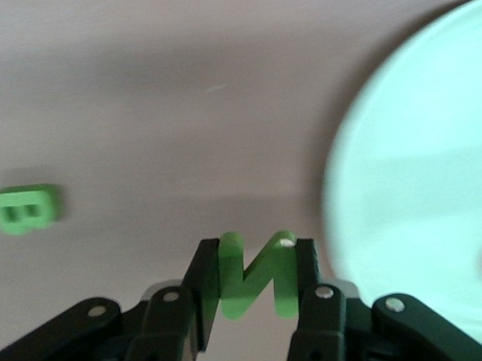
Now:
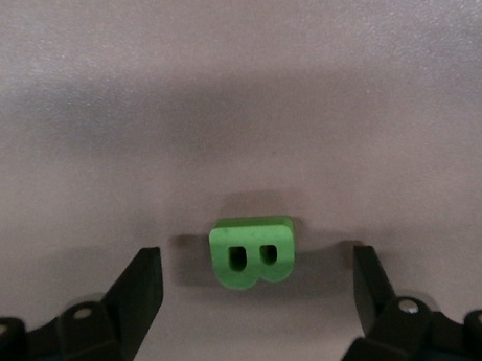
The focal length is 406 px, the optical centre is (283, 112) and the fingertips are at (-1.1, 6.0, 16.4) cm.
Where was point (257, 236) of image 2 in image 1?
[21, 199]
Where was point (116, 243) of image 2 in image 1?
out of view
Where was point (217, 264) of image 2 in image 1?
out of view
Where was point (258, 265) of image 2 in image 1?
[29, 218]
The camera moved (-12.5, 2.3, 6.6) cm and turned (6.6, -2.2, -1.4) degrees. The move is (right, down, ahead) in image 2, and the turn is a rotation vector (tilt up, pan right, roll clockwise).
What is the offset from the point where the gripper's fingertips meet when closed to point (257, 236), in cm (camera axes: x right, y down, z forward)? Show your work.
Same point in image 1: (21, 199)
Lens distortion: small
Corrected for the turn = (21, 199) rotated by (-6.6, 2.2, 1.4) degrees = (32, 240)
Parallax in x = 32 - 257 = -225 px
Pixels from centre = 32 - 283 = -251 px
Depth = (focal length × move right - pixels from centre × move ahead) / parallax = (406 × (-12.5) - (-251) × 6.6) / (-225) = (-5075 - (-1656.6)) / (-225) = -3418.4 / (-225) = 15.2 cm
Right of the camera = (x - centre x) × depth / focal length = (257 - 283) × 15.2 / 406 = -1.0 cm
Down from the camera = (y - centre y) × depth / focal length = (236 - 112) × 15.2 / 406 = 4.6 cm
From the fingertips = (right, down, depth) - fingertips = (-1.0, 4.6, 15.2) - (-1.1, 6.0, 16.4) = (0.1, -1.4, -1.2) cm
Is that point where the fingertips would close? maybe
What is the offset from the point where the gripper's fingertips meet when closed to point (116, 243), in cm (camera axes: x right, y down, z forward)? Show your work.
Same point in image 1: out of view, so can't triangulate
Estimated depth ≈ 16.1 cm
Right of the camera = (x - centre x) × depth / focal length = (116 - 283) × 16.1 / 406 = -6.6 cm
Down from the camera = (y - centre y) × depth / focal length = (243 - 112) × 16.1 / 406 = 5.2 cm
From the fingertips = (right, down, depth) - fingertips = (-6.6, 5.2, 16.1) - (-1.1, 6.0, 16.4) = (-5.5, -0.8, -0.3) cm
Is that point where the fingertips would close? no
